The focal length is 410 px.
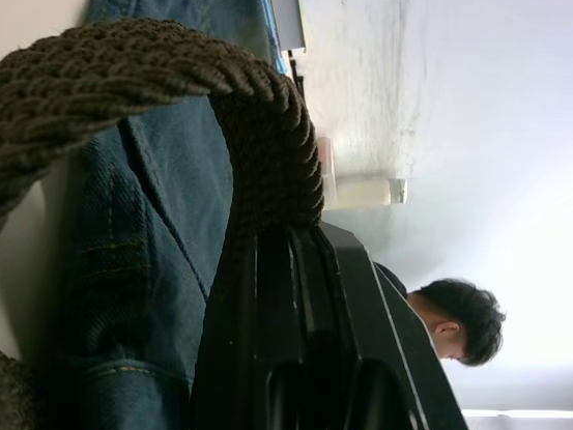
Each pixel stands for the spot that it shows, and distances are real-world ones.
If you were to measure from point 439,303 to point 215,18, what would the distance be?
939 mm

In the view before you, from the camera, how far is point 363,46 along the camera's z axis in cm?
72.0

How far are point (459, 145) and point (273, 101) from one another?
92.2 cm

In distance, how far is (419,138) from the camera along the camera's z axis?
893mm

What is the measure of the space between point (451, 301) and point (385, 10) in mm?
698

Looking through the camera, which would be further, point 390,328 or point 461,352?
point 461,352

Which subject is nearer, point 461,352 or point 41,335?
point 41,335

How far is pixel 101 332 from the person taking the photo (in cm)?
12.0

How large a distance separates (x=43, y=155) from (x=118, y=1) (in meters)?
0.129

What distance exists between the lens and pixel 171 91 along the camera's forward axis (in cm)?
6.3

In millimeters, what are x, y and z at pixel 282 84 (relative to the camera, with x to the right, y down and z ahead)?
(-1, -25, 77)

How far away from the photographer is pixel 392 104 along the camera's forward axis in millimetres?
824

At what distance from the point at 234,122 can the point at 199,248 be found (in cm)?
12.9

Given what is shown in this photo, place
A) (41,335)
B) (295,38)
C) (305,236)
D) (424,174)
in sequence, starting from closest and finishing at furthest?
(305,236) < (41,335) < (295,38) < (424,174)

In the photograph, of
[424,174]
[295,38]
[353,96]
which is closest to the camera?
[295,38]

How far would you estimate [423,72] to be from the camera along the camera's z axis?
0.767m

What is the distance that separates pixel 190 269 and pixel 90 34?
0.408ft

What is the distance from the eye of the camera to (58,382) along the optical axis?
11.0 centimetres

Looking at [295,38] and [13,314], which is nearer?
[13,314]

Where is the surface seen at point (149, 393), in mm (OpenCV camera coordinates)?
(-45, 58, 130)

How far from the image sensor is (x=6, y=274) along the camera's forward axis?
0.101 m

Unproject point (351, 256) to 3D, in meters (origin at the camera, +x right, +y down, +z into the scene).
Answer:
(0.012, 0.007, 0.073)

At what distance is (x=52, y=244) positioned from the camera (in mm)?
116
